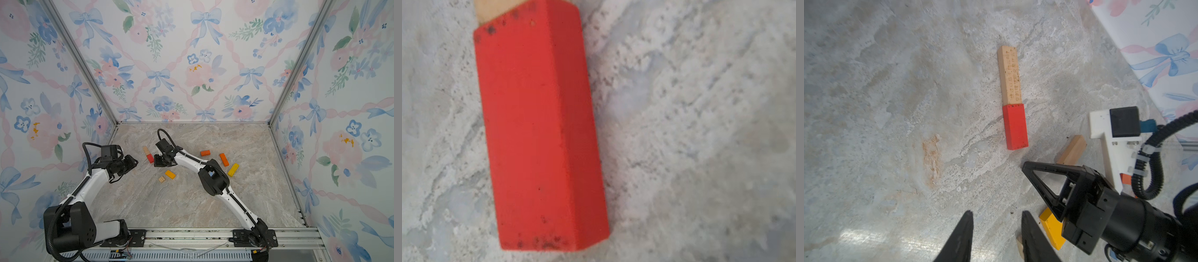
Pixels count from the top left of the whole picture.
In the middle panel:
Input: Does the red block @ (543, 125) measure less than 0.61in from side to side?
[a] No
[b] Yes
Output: [a] No
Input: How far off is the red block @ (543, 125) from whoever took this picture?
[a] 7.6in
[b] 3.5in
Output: [b] 3.5in
